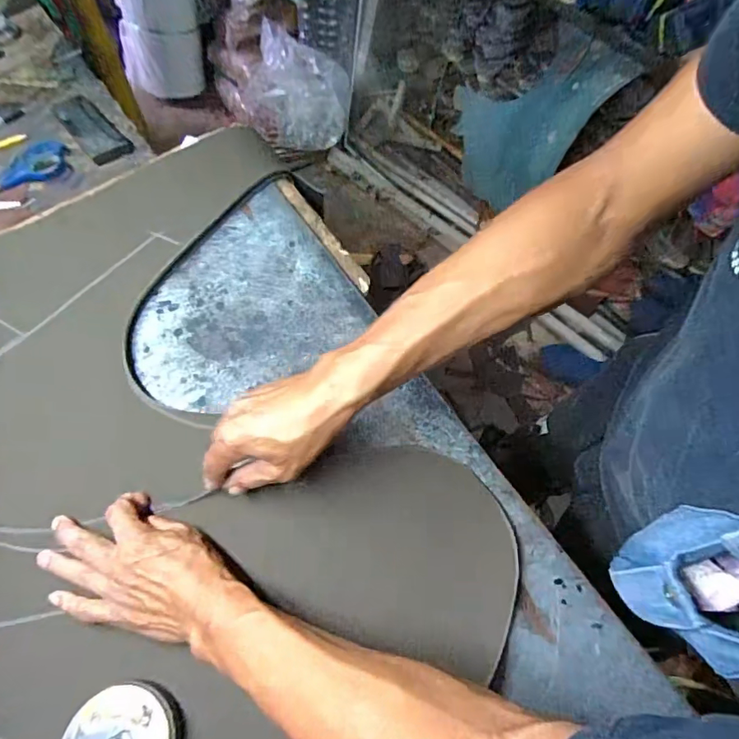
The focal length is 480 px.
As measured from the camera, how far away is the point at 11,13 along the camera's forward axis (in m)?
0.86

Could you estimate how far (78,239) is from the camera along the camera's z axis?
584 mm

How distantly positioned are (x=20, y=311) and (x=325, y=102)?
4.545 feet

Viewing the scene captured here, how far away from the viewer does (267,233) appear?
22.09 inches

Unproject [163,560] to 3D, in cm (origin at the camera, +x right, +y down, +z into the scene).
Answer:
(-15.5, 14.3, 36.2)

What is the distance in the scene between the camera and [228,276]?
1.774 feet

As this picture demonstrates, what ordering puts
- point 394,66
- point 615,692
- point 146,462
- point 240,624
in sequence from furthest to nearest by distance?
point 394,66 → point 146,462 → point 615,692 → point 240,624

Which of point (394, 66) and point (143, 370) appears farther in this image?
point (394, 66)

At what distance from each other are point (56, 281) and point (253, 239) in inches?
9.77

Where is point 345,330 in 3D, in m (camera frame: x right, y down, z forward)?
(-0.026, -0.041, 0.507)

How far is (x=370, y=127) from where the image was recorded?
70.88 inches

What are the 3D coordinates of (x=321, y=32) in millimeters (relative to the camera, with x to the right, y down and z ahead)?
(-159, -1116, 1594)

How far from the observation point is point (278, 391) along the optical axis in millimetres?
367

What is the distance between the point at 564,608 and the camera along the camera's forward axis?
0.39 m

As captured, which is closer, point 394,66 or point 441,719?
point 441,719

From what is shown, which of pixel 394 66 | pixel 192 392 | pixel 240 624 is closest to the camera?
pixel 240 624

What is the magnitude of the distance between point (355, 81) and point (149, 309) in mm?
1580

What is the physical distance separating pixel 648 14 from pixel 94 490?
151.4cm

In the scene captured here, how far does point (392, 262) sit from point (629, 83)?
812 millimetres

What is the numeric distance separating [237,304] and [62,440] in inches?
9.70

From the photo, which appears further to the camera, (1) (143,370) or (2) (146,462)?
(2) (146,462)

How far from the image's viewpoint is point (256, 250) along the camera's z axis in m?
0.55

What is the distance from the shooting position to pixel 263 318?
0.52 metres
